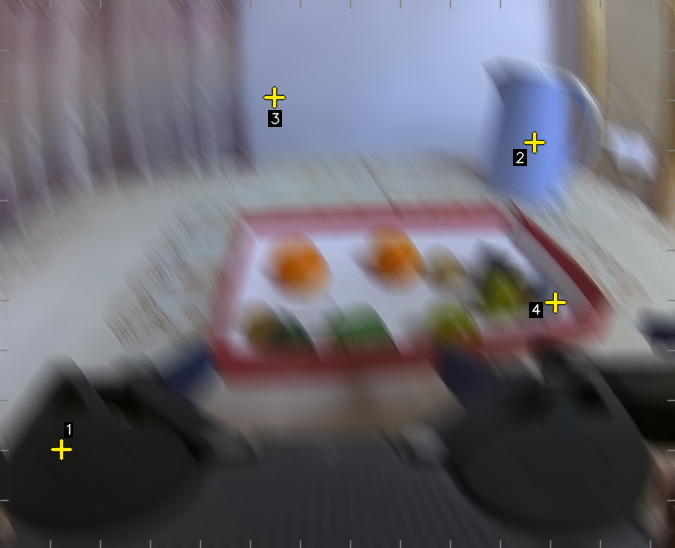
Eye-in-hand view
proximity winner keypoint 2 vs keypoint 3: keypoint 2
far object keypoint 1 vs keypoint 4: keypoint 4
